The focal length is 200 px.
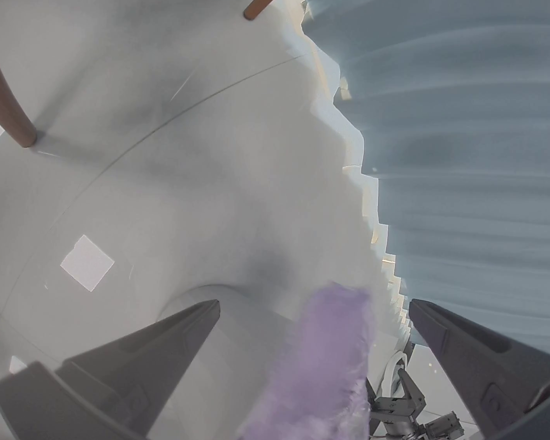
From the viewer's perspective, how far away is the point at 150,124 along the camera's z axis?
24.1cm

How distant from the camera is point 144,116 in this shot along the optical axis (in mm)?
232

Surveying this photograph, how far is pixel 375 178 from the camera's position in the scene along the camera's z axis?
0.633 metres

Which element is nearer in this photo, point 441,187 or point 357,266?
point 441,187

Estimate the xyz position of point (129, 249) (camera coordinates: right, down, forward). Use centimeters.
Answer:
(-19.8, 4.2, 24.7)

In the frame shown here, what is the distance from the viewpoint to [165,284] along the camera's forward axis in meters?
0.285

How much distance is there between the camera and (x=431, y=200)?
1.620ft

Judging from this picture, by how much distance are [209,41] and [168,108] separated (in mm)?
143

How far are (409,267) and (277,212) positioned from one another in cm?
73.2

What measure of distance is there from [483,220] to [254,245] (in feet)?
2.035

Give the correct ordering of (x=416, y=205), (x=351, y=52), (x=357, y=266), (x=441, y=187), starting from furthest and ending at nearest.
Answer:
(x=357, y=266) > (x=416, y=205) > (x=441, y=187) > (x=351, y=52)

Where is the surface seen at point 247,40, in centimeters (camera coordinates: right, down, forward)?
(-6.7, -34.1, 30.6)

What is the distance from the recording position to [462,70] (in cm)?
19.5

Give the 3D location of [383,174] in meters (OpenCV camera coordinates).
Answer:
(0.310, -0.131, 0.518)

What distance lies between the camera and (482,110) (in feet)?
0.794

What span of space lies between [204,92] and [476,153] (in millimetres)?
566

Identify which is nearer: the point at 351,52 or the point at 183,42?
the point at 183,42

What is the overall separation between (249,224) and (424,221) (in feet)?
1.762

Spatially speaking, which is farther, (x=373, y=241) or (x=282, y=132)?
(x=373, y=241)

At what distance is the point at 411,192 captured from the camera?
538 mm

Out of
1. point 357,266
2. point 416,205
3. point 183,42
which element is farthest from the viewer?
point 357,266

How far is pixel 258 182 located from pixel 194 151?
0.432ft

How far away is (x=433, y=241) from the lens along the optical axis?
0.580 meters
